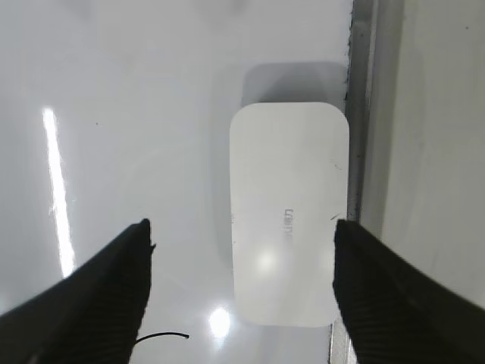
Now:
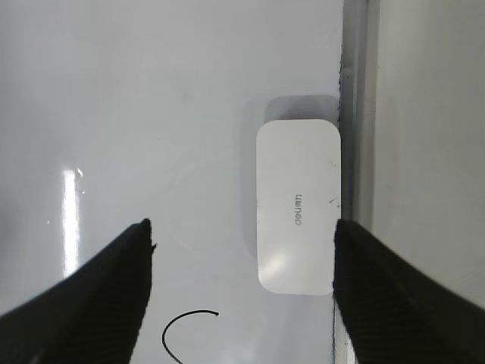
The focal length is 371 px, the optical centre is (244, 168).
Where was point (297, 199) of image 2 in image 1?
[286, 216]
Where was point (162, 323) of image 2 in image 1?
hidden
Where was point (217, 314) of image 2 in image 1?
[187, 337]
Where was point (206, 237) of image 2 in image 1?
[171, 249]
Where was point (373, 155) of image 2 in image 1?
[391, 145]
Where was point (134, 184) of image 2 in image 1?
[72, 183]
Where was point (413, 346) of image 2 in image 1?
on the gripper
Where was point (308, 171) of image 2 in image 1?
[302, 176]
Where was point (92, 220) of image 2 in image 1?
[24, 227]
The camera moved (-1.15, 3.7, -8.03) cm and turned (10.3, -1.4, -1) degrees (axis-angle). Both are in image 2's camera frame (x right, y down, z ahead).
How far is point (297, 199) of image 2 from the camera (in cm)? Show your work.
Match in image 1: (286, 216)
Lens distortion: small
With the camera's turn undone = (286, 216) rotated by (-10.3, 1.4, 1) degrees = (296, 287)
Shift in y = 287 - 199 = 88 px
Pixels from centre = 287 - 168 = 119 px
Depth = (focal length · move down - pixels from centre · move ahead) / shift = (371 · 3.7 - 119 · (-8.03)) / 88 = (1372.7 - (-955.57)) / 88 = 2328.27 / 88 = 26.5 cm
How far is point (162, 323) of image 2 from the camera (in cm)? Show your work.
Match in image 1: hidden, so can't triangulate
Depth ≈ 32.5 cm
